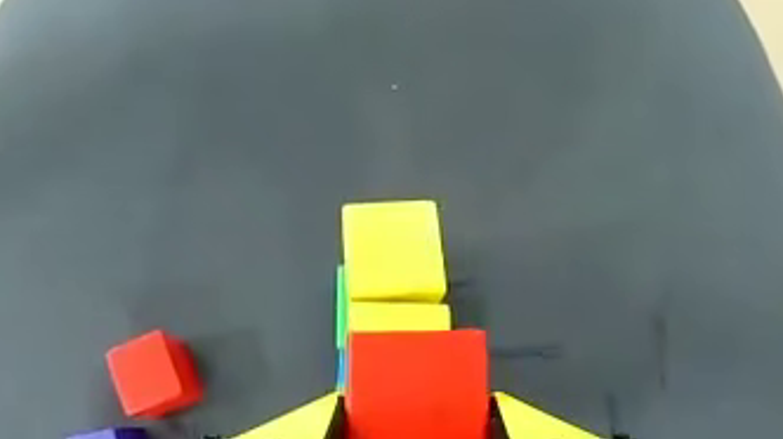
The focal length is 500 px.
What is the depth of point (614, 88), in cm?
30.3
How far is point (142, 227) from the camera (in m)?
0.231
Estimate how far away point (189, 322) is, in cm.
21.7
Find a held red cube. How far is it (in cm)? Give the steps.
Pixel: (416, 400)
Edge pixels: (345, 401), (489, 401)
Size in pixels = 489 - 345 = 144 px
True size ≈ 3.0 cm
Distance from the camera = focal length × true size / size in pixels = 500 × 3.0 / 144 = 10.4 cm
